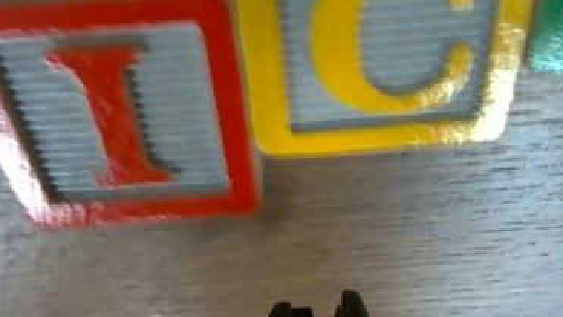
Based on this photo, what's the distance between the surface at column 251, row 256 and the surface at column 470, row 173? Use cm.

~5.1 centimetres

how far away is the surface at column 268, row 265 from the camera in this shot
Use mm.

~115 millimetres

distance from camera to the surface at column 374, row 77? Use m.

~0.054 metres

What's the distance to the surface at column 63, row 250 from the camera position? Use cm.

~11.2 centimetres

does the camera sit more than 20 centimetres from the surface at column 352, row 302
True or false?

False

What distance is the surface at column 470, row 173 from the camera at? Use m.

~0.100 metres

